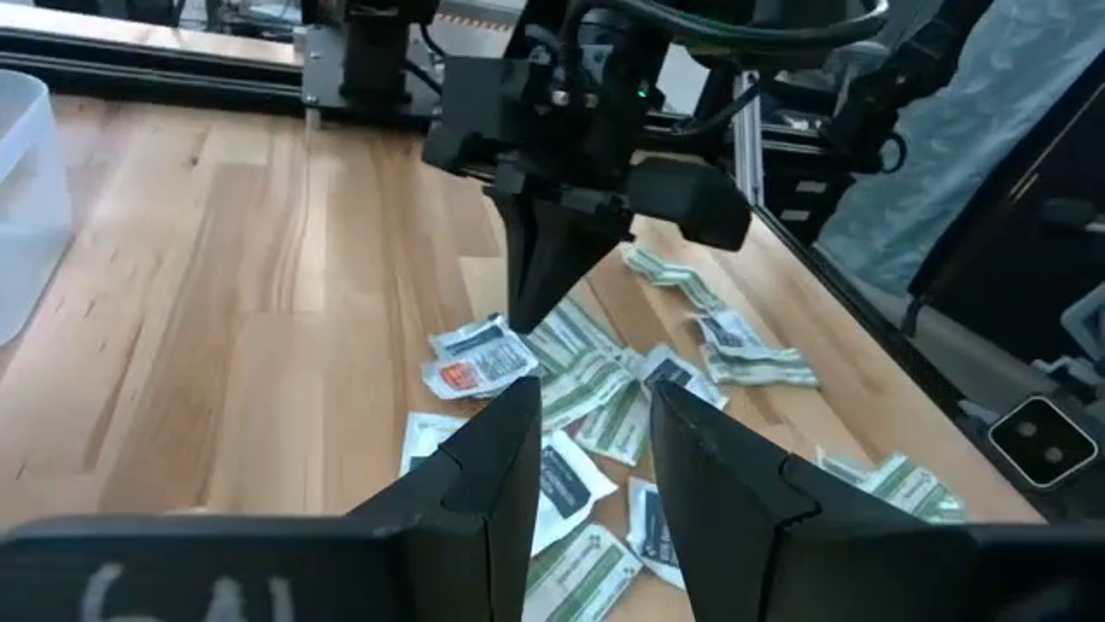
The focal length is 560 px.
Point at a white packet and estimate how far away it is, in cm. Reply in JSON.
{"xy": [650, 536], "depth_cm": 26.1}
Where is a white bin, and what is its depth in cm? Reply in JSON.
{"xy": [37, 215], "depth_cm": 27.6}
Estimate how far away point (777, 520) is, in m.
0.061
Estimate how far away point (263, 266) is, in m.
0.340
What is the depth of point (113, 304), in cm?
29.1
